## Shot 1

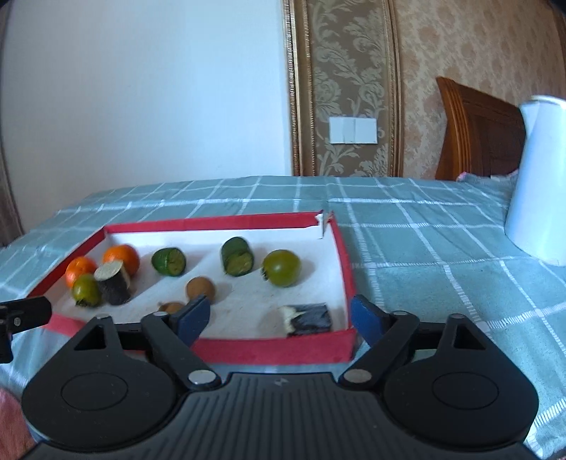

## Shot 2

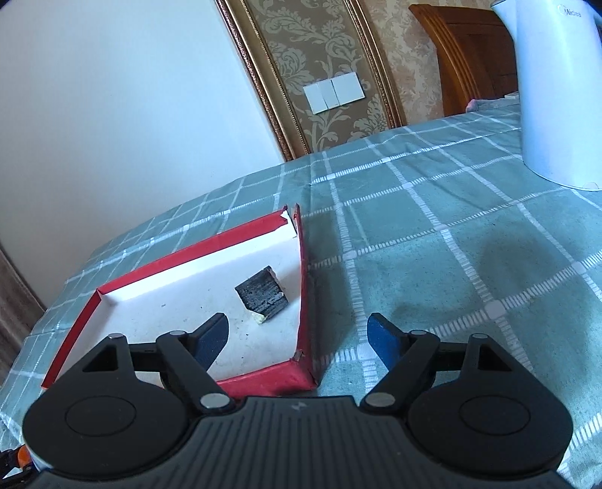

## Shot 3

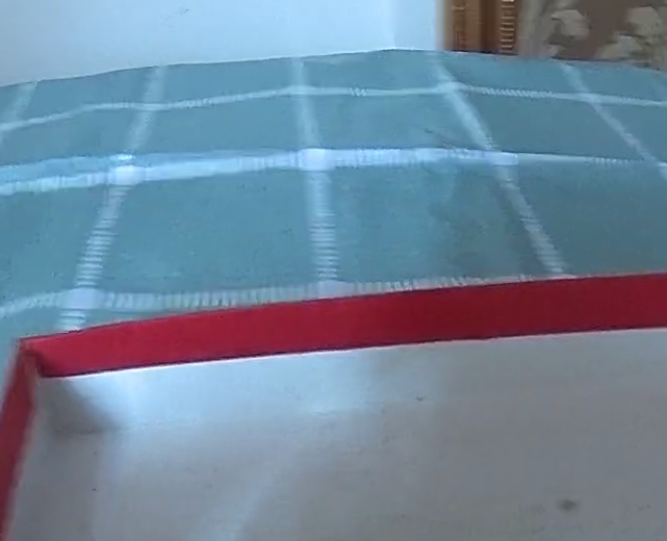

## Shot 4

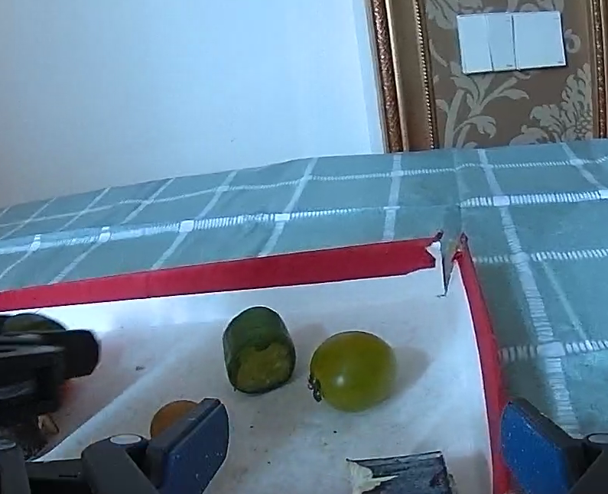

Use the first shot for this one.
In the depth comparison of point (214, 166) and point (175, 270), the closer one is point (175, 270).
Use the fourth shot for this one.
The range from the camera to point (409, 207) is 46 cm.
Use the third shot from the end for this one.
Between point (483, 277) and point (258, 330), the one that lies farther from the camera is point (258, 330).
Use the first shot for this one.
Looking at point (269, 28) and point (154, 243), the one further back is point (269, 28).
